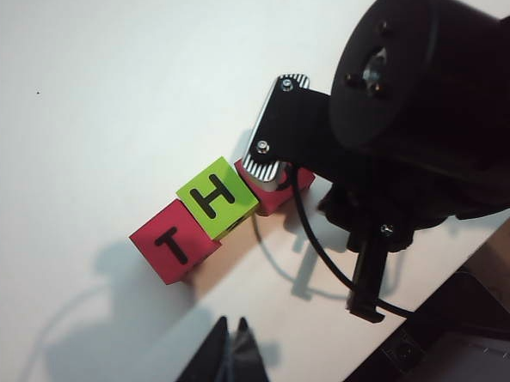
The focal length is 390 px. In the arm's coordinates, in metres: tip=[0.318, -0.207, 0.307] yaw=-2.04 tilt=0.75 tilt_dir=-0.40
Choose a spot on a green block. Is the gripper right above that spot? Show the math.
Green block: pixel (215, 197)
Spot straight below the gripper: (277, 290)
Offset right in the image ≈ -0.051 m
Offset up in the image ≈ 0.076 m
Image right, in the arm's axes = (cos(yaw), sin(yaw)) = (cos(-2.04), sin(-2.04)) = (-0.452, -0.892)
Image up, in the arm's axes = (-sin(yaw), cos(yaw)) = (0.892, -0.452)
Move = offset right × image right + offset up × image up = -0.051 × (-0.452, -0.892) + 0.076 × (0.892, -0.452) = (0.091, 0.011) m
Target = tip + move = (0.318, -0.207) + (0.091, 0.011) = (0.409, -0.196) m
Distance to move = √(0.091² + 0.011²) = 0.092 m
Lined up (within 0.02 m)? 0.092 ≥ 0.02, so no
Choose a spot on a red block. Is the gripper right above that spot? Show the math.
Red block: pixel (171, 240)
Spot straight below the gripper: (277, 290)
Offset right in the image ≈ -0.085 m
Offset up in the image ≈ 0.040 m
Image right, in the arm's axes = (cos(yaw), sin(yaw)) = (cos(-2.04), sin(-2.04)) = (-0.452, -0.892)
Image up, in the arm's axes = (-sin(yaw), cos(yaw)) = (0.892, -0.452)
Move = offset right × image right + offset up × image up = -0.085 × (-0.452, -0.892) + 0.040 × (0.892, -0.452) = (0.074, 0.058) m
Target = tip + move = (0.318, -0.207) + (0.074, 0.058) = (0.392, -0.149) m
Distance to move = √(0.074² + 0.058²) = 0.094 m
Lined up (within 0.02 m)? 0.094 ≥ 0.02, so no
